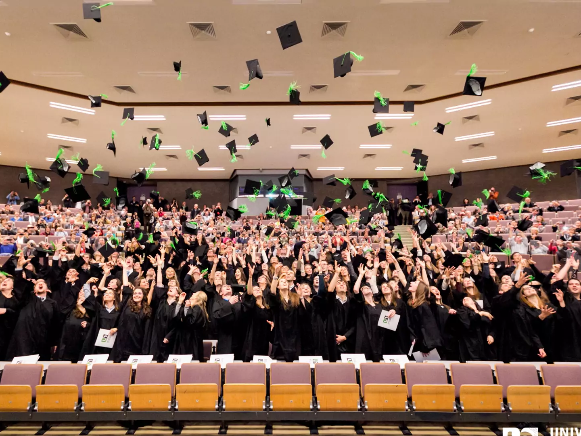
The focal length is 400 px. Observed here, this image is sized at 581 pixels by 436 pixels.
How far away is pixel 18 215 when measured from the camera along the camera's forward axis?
12.6 m

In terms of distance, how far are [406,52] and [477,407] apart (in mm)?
7480

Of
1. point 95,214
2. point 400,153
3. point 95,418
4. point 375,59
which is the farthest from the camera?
point 400,153

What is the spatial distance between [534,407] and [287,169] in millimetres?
15331

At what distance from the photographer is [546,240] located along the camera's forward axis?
428 inches

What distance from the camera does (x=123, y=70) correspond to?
9441 mm

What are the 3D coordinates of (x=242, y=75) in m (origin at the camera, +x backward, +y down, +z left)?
(-9.88, -3.54, 1.20)

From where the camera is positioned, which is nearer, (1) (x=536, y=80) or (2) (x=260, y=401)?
(2) (x=260, y=401)

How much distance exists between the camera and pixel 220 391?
3.99 meters

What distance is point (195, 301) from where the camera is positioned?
15.6 feet

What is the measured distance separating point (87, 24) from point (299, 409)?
7.80 m

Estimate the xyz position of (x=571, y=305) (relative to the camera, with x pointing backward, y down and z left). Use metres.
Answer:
(-4.81, 1.01, -3.24)

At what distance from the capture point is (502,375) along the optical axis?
412cm

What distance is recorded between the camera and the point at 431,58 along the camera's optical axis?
30.5 feet

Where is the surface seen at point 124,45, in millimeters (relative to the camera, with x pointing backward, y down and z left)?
(-8313, -3675, 3547)

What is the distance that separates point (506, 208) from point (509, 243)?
5.19 meters

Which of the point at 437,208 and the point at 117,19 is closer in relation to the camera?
the point at 117,19

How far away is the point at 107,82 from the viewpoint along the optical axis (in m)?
10.1

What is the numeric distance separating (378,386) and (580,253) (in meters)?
7.52

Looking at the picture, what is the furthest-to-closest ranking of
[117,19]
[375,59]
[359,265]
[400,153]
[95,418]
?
1. [400,153]
2. [375,59]
3. [117,19]
4. [359,265]
5. [95,418]

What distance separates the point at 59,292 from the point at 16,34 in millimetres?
5619

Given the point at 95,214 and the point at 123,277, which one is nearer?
the point at 123,277

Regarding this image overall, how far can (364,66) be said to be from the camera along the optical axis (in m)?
9.51
